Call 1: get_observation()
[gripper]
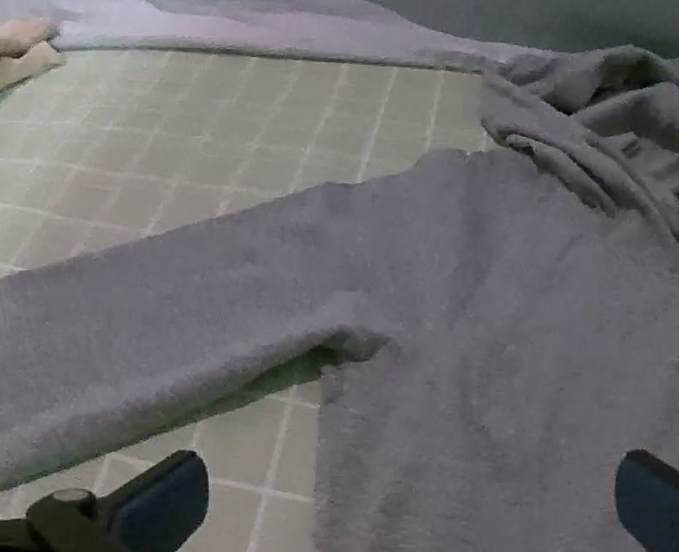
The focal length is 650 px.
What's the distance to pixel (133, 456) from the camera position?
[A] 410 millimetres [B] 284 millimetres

[B]

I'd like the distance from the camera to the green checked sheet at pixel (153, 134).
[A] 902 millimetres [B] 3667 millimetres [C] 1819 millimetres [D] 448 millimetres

[D]

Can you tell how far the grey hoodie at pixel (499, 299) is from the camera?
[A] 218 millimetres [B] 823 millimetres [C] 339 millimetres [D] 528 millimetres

[C]

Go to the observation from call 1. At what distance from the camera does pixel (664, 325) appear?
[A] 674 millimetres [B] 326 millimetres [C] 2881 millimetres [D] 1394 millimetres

[B]

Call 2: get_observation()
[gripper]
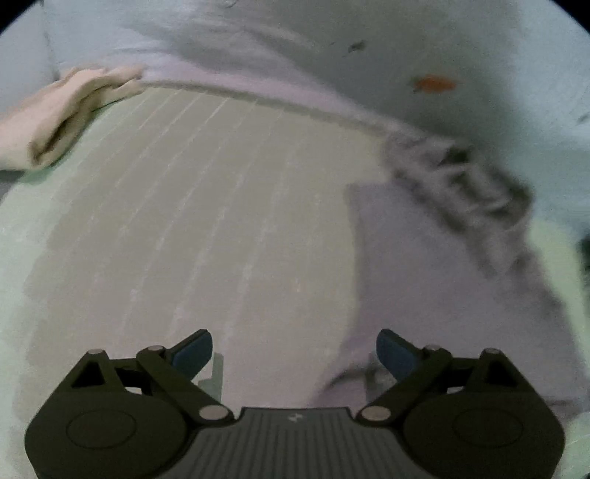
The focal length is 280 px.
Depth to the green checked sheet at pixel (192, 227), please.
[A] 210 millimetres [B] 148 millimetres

[A]

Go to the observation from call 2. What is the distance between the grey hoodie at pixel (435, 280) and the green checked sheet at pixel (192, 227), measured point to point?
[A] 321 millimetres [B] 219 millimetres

[B]

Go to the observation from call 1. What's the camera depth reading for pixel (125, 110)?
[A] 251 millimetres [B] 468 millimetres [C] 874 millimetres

[B]

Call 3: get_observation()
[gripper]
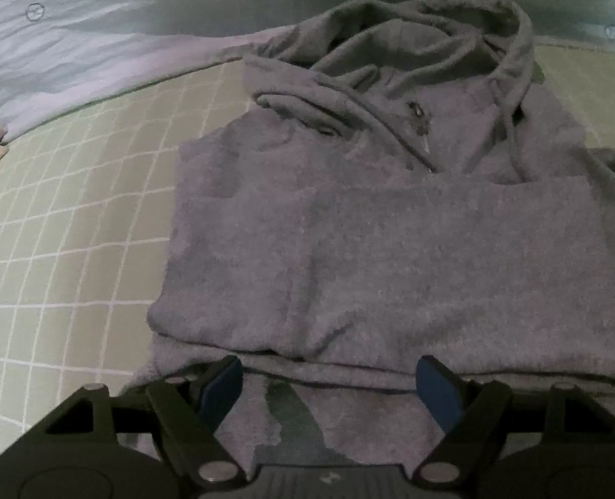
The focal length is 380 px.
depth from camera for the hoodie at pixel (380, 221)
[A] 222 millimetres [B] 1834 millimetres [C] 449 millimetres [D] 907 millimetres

[A]

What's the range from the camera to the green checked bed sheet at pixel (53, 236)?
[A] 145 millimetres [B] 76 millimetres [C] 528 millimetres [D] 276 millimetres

[D]

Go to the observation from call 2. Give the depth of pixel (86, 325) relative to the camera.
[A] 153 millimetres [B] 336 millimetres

[A]

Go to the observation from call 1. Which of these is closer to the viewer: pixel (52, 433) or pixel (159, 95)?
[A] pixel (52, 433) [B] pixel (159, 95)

[A]

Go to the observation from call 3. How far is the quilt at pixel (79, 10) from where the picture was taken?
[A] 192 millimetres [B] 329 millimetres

[B]

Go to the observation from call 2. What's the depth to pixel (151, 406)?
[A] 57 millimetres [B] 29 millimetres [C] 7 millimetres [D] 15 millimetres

[A]

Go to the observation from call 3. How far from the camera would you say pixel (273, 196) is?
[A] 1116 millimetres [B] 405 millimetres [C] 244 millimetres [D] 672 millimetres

[C]

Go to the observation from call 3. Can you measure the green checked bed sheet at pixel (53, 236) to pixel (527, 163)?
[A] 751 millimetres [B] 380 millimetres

[B]

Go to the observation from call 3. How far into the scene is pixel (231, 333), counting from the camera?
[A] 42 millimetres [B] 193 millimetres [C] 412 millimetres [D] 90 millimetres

[B]

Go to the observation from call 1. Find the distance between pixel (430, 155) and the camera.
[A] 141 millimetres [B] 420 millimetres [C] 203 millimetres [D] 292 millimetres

[B]

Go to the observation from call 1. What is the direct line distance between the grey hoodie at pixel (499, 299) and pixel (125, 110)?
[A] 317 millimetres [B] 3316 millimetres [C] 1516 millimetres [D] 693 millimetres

[A]

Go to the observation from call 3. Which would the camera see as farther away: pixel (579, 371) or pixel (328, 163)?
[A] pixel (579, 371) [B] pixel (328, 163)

[B]

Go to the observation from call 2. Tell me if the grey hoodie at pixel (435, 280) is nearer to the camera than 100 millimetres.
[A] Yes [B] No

[B]

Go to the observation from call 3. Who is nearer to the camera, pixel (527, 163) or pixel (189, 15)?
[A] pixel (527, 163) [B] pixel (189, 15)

[A]

